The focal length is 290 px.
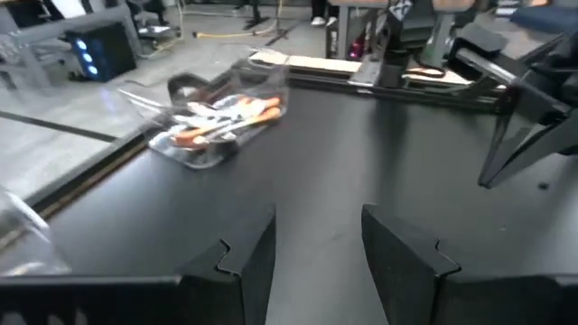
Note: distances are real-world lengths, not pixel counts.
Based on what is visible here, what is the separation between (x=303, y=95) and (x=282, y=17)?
4432mm

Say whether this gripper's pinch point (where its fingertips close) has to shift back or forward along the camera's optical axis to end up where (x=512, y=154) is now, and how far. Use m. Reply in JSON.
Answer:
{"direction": "forward", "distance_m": 0.111}

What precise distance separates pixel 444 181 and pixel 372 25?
8.118 feet

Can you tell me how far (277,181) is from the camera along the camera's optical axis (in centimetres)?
40.6

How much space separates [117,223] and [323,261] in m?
0.255

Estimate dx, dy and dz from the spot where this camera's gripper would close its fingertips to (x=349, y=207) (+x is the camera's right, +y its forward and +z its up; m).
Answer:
(0.061, 0.251, -0.033)

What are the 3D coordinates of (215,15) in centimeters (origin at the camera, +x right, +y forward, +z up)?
(-132.6, 504.1, 259.1)

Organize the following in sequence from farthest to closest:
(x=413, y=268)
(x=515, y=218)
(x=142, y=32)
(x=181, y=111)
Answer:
(x=142, y=32) → (x=181, y=111) → (x=515, y=218) → (x=413, y=268)

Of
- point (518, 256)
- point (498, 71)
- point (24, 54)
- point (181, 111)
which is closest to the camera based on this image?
point (498, 71)

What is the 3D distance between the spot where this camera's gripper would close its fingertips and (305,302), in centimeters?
19.2

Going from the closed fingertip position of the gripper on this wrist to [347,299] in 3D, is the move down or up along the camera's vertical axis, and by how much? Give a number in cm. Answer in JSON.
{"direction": "down", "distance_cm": 10.5}

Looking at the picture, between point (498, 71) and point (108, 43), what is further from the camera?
point (108, 43)

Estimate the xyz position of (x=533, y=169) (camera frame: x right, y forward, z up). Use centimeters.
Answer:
(33.4, 40.1, -0.6)

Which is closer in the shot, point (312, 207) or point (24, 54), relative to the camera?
point (312, 207)

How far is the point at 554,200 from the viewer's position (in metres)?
0.353

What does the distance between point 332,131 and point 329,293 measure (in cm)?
29.1

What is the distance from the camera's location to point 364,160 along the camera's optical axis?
1.422 feet

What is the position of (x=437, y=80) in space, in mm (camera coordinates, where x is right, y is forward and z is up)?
(299, 597, 173)

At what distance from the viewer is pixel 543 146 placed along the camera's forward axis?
0.698 ft

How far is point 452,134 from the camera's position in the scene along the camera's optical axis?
47.4 cm

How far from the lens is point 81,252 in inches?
12.81

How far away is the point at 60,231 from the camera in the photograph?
350 mm

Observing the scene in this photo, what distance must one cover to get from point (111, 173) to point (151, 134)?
0.094 meters

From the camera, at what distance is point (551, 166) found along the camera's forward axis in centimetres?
40.3

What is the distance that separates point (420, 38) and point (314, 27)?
3859 mm

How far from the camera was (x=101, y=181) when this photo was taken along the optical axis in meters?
0.420
